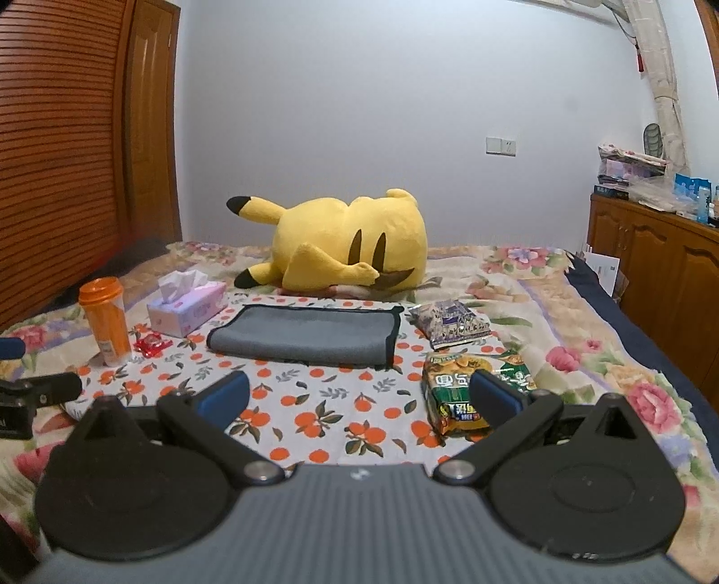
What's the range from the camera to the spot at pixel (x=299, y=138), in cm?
168.2
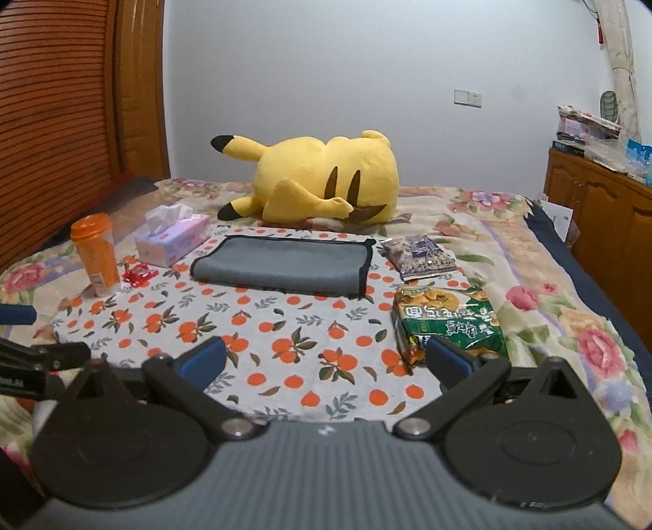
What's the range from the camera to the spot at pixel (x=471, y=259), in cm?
59.1
